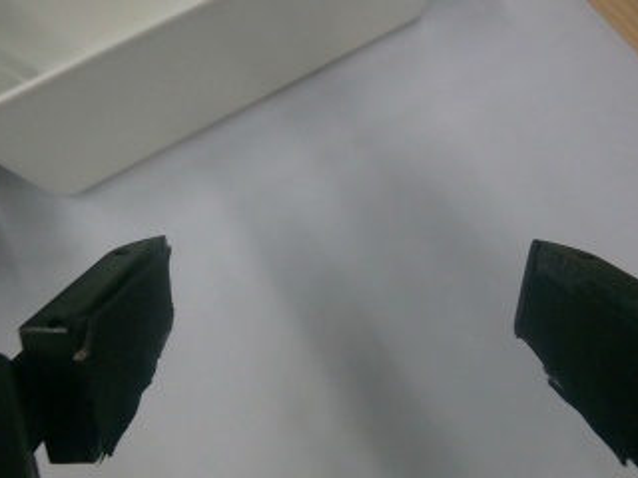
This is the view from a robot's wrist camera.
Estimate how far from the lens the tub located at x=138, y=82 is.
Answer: roughly 18.7 centimeters
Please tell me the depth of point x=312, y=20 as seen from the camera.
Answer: roughly 22.2 centimeters
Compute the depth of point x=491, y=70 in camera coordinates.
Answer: roughly 28.6 centimeters
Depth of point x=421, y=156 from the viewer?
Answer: roughly 26.5 centimeters
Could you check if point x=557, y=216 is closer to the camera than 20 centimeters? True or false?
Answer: false
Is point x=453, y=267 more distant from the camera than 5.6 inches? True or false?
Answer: true
